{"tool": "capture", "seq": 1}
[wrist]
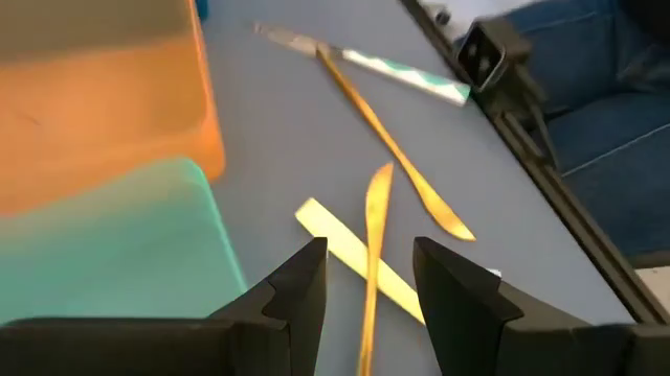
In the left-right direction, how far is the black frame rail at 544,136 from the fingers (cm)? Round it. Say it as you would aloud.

fifteen centimetres right

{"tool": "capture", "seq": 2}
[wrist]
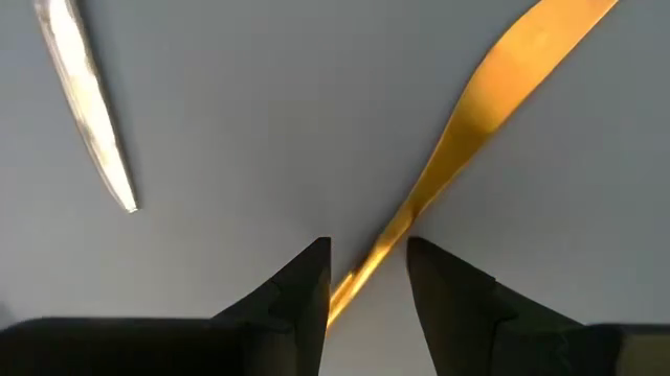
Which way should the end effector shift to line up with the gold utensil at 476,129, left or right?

right

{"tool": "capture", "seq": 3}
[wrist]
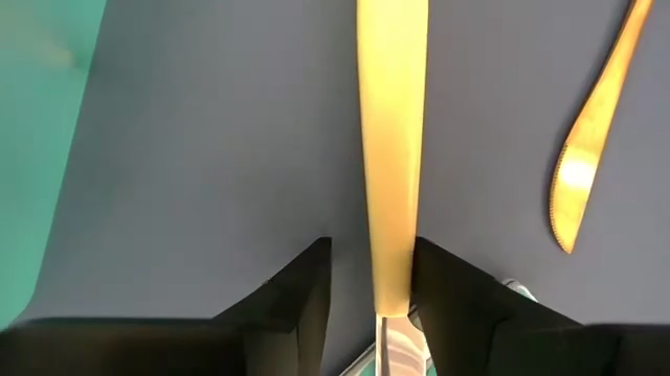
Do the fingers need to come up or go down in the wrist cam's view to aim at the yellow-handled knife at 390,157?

up

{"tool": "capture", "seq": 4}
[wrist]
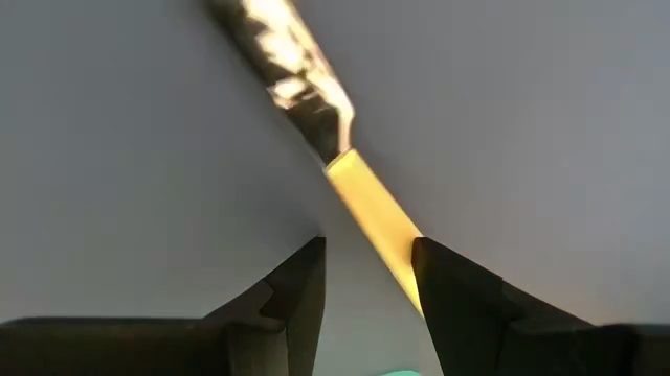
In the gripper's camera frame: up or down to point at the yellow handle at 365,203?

up

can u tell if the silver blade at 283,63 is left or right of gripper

left

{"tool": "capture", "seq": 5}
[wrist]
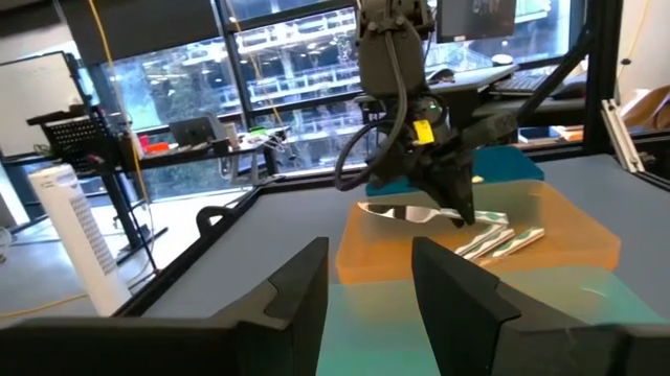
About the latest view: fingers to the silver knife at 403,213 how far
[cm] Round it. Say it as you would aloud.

thirty-six centimetres

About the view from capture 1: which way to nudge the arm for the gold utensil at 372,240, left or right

right

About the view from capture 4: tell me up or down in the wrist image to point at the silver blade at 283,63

up

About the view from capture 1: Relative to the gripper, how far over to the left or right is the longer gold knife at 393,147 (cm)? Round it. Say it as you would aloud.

three centimetres right

